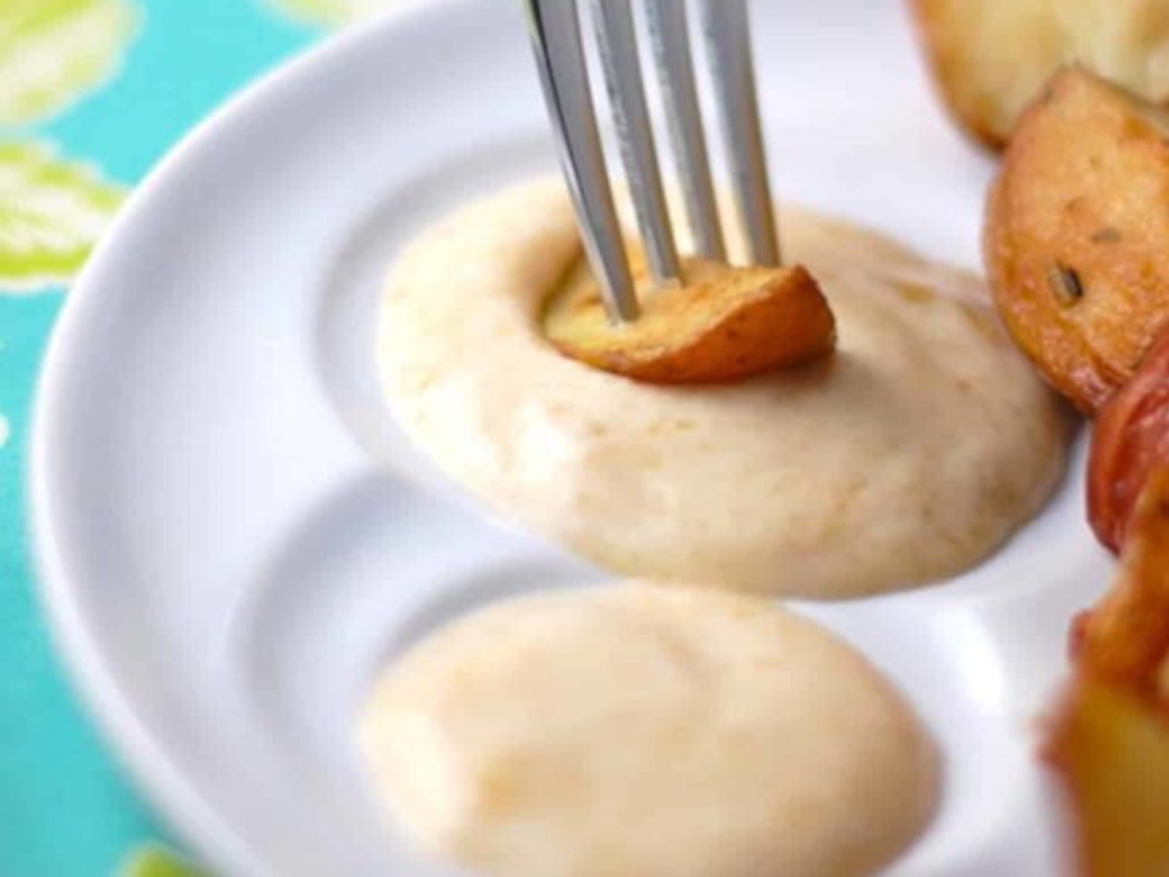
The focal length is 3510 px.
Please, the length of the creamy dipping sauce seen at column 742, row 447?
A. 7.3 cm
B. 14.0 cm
A. 7.3 cm
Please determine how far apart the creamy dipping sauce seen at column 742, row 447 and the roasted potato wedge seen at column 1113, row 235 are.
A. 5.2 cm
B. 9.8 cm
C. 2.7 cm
A. 5.2 cm
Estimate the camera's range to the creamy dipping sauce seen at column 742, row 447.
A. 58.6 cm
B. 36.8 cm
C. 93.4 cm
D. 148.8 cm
B. 36.8 cm
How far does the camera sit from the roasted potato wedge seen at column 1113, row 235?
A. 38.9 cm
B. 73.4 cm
A. 38.9 cm
